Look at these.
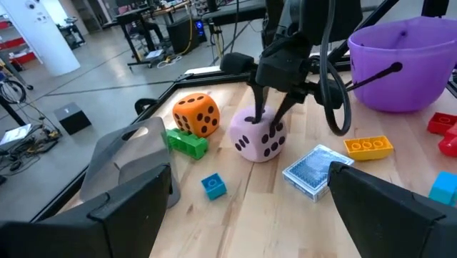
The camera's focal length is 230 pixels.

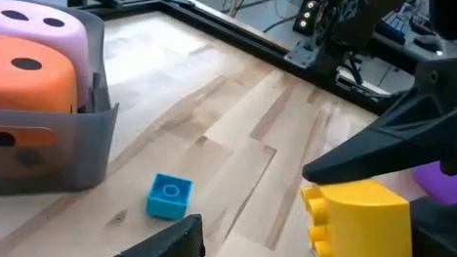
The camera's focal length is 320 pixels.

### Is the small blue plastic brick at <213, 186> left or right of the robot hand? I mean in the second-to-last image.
left

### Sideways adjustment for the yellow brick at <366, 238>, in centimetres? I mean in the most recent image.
right: 1.8 centimetres

